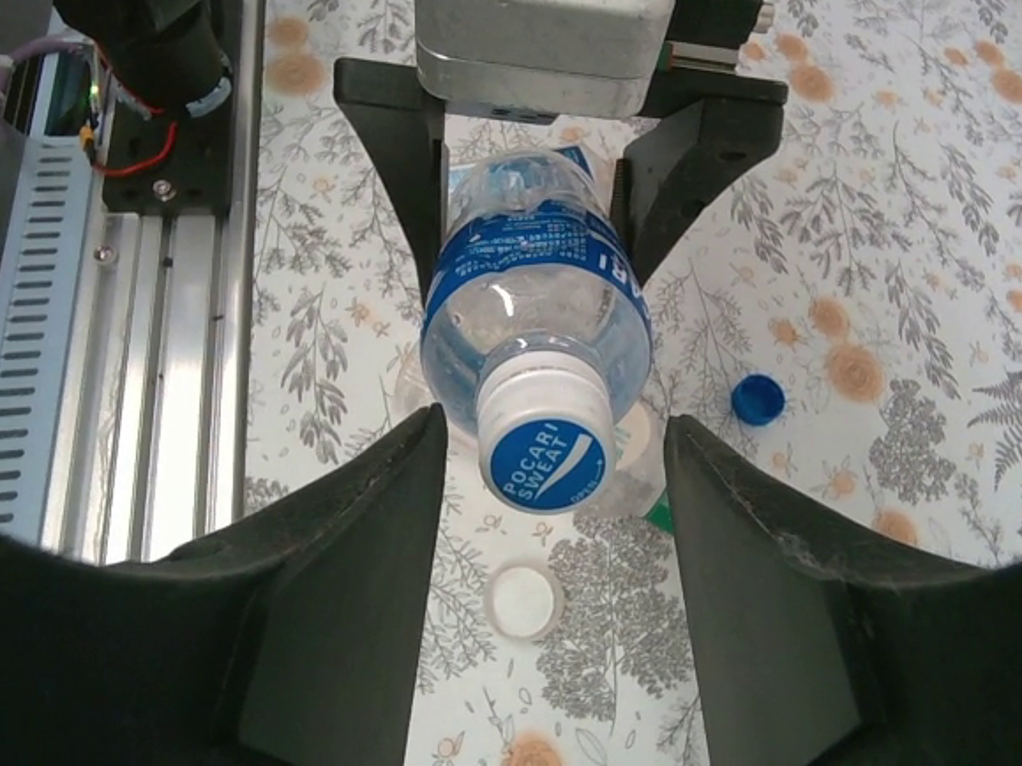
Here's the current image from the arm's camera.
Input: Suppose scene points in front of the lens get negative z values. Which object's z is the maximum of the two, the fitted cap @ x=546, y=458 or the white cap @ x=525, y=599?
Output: the fitted cap
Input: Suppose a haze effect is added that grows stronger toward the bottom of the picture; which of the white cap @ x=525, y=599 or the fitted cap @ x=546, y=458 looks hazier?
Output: the white cap
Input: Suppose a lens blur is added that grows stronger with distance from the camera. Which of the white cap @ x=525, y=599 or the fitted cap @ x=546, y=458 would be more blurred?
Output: the white cap
